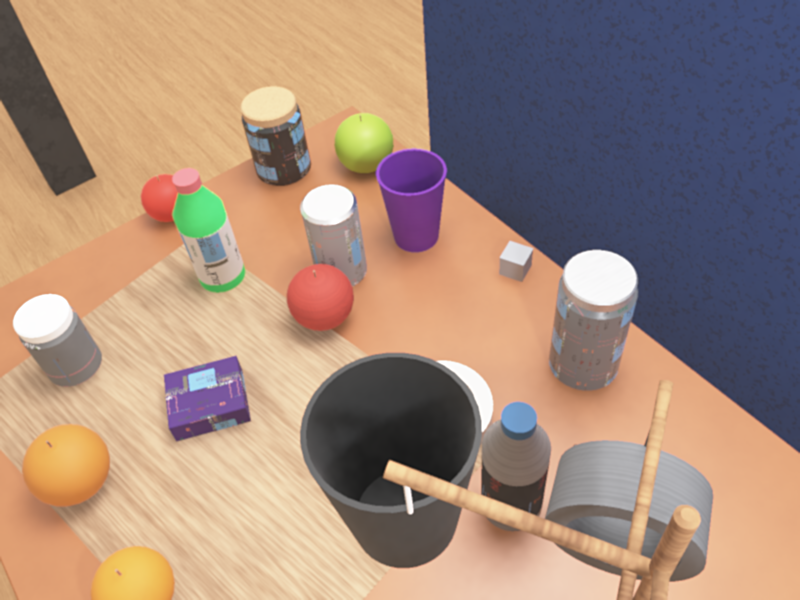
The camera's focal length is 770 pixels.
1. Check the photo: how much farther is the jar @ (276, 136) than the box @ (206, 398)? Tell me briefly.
The extra depth of the jar @ (276, 136) over the box @ (206, 398) is 184mm.
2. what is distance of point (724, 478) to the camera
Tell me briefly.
Point (724, 478) is at a depth of 768mm.
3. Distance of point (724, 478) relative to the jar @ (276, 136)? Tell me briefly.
Between the jar @ (276, 136) and point (724, 478), the distance is 678mm.
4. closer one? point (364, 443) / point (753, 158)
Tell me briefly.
In the depth comparison of point (364, 443) and point (753, 158), the closer one is point (364, 443).
